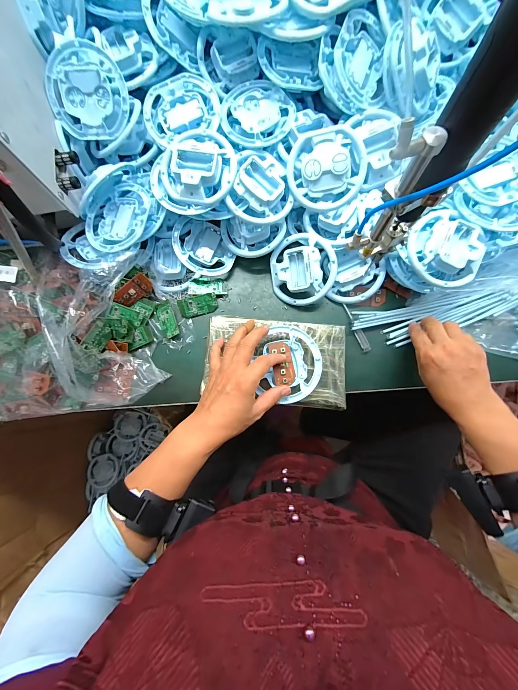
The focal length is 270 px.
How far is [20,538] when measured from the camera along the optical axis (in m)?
0.636

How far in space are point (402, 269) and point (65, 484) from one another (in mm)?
1009

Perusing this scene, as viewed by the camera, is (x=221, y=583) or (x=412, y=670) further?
(x=221, y=583)

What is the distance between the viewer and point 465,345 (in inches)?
13.29

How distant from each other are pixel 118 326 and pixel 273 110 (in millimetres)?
383

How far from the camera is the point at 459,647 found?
0.522 feet

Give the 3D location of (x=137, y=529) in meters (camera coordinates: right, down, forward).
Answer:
(-0.122, 0.185, 0.270)

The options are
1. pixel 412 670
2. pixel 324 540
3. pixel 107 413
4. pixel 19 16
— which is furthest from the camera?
pixel 107 413

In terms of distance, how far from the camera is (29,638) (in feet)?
0.687

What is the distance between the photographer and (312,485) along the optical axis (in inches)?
14.60

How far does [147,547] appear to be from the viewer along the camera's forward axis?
282mm

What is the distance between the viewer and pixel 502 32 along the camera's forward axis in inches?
5.45

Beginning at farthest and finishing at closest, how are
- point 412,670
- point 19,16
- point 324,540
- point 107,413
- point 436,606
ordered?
1. point 107,413
2. point 19,16
3. point 324,540
4. point 436,606
5. point 412,670

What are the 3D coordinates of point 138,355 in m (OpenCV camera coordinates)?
(-0.187, 0.016, 0.418)

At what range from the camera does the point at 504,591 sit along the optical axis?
0.574 meters

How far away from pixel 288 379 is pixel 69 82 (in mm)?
487

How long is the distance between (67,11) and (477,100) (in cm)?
55.2

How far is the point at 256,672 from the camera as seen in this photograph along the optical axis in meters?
0.157

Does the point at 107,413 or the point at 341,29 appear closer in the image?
the point at 341,29

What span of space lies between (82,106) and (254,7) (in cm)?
25.4

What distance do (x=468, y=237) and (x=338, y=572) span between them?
1.327 ft

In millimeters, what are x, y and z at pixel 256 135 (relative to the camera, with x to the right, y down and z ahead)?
(-3, -292, 375)

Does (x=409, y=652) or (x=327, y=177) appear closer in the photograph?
(x=409, y=652)
